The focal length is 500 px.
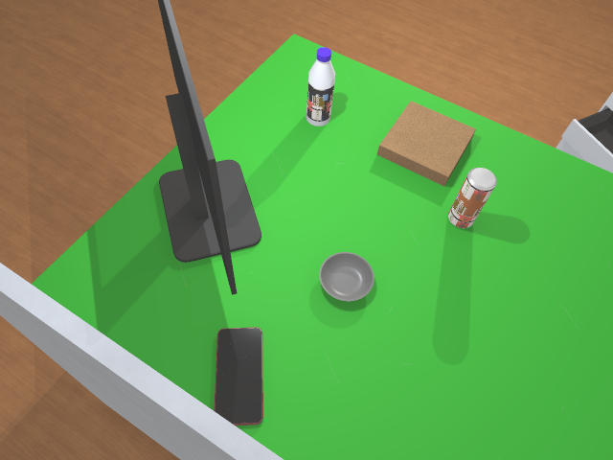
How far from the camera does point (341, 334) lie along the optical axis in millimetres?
873

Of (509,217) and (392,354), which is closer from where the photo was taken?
(392,354)

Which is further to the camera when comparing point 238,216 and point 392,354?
point 238,216

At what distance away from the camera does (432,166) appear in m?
1.049

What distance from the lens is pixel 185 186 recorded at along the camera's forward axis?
101.8cm

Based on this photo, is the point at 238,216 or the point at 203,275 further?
the point at 238,216

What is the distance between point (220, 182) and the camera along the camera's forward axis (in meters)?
1.028

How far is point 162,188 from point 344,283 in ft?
1.363

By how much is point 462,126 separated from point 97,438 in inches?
49.08

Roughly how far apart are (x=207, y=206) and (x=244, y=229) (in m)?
0.093

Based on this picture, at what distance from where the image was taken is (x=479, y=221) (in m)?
1.018

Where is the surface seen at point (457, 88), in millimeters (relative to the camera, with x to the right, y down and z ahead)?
(666, -624, 2205)

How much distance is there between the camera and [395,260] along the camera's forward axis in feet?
3.148

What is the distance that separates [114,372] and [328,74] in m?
0.775

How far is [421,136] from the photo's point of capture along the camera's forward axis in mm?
1094

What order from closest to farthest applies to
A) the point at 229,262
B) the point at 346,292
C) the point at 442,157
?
the point at 229,262 → the point at 346,292 → the point at 442,157

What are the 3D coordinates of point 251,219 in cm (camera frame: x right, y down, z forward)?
(-10.8, -2.0, 98.2)

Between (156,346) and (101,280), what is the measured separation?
0.560 feet

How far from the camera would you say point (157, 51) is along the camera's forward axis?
2.243 meters

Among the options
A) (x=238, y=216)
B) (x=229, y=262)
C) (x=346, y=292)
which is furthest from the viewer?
(x=238, y=216)

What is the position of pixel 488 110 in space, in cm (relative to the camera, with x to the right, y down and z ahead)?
(78.1, -51.1, 213.9)

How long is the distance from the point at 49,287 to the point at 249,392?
0.411m

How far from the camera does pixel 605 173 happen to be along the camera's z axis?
110.4cm
